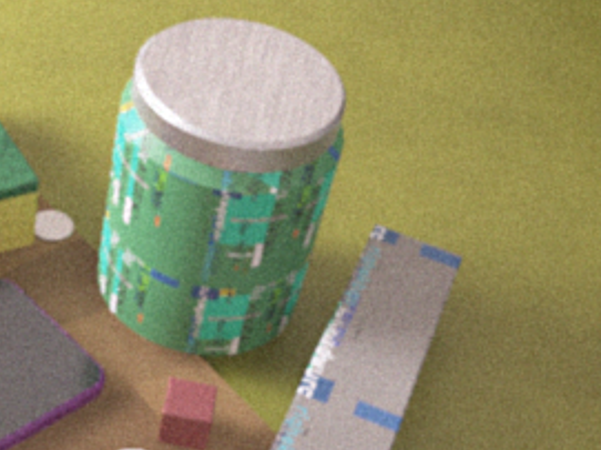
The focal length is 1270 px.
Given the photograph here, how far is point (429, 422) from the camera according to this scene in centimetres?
53.9

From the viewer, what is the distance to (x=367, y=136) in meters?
0.682

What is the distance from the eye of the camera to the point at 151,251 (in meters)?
0.501

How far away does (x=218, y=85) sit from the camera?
1.594 feet

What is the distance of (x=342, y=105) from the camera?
494 millimetres

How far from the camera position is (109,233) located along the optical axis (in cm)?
52.4

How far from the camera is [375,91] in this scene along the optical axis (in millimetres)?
714

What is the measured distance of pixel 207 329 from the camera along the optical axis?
52.0cm
